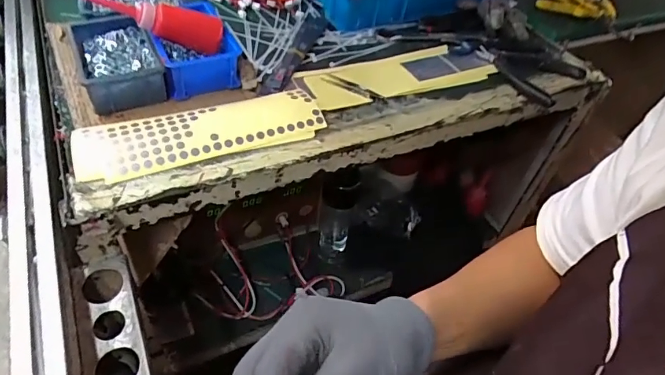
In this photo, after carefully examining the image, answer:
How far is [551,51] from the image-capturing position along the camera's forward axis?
78.5 centimetres

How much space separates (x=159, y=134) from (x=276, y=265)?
18.30 inches

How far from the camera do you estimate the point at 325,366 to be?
0.27 m

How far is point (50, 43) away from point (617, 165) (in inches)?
26.71

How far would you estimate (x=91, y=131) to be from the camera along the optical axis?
502 millimetres

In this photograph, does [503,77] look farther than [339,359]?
Yes

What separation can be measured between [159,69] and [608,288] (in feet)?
1.59

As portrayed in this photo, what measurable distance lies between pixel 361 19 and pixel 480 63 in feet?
0.70

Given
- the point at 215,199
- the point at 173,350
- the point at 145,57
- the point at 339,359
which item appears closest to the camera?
the point at 339,359

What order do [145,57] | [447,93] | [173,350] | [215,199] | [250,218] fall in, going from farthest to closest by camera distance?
[250,218], [173,350], [447,93], [145,57], [215,199]

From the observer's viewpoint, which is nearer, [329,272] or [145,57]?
[145,57]

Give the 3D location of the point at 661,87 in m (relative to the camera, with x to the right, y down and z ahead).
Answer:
(0.988, -0.302, 1.436)

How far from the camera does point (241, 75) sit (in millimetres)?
616

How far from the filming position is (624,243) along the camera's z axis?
0.25 meters

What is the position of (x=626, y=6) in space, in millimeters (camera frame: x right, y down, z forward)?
(604, -374, 970)

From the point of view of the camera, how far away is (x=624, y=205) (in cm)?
27.5

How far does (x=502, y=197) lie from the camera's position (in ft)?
3.31

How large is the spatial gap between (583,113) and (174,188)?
0.67 metres

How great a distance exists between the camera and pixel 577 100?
73.5 cm

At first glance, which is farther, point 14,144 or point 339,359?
point 14,144

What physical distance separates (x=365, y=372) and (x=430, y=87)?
19.26 inches

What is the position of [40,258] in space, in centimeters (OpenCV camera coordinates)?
(-27.8, 6.7, 42.5)

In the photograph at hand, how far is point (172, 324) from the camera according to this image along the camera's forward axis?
825mm
